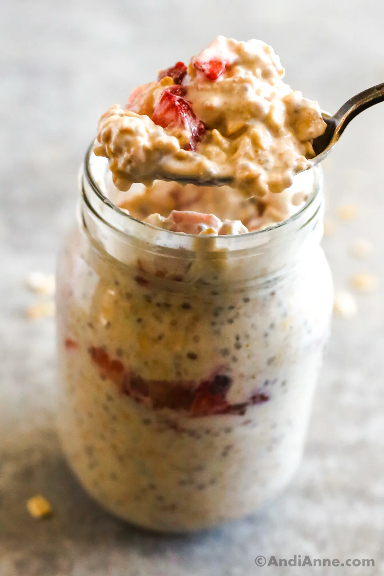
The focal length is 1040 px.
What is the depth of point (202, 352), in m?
0.325
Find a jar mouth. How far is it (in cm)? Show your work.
Pixel: (183, 238)
Edges: (88, 207), (308, 222)
Span in pixels = √((308 - 88)² + (222 - 207)²) = 221 px
Real span ≈ 6.8 cm
Depth = focal length · real span / span in pixels = 1040 · 6.8 / 221 = 32.0 cm
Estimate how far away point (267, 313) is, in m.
0.332
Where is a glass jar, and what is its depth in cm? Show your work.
Pixel: (186, 358)
Edges: (175, 531), (198, 237)
Span in pixels = √((198 - 175)² + (531 - 237)²) = 295 px
Real span ≈ 9.6 cm
Depth = focal length · real span / span in pixels = 1040 · 9.6 / 295 = 33.8 cm
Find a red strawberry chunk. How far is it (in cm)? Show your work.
Pixel: (178, 115)
Edges: (162, 92), (198, 141)
Span in pixels = √((198 - 162)² + (141 - 92)²) = 61 px
Real span ≈ 1.9 cm
Depth = focal length · real span / span in pixels = 1040 · 1.9 / 61 = 32.4 cm
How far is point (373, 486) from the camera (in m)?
0.413
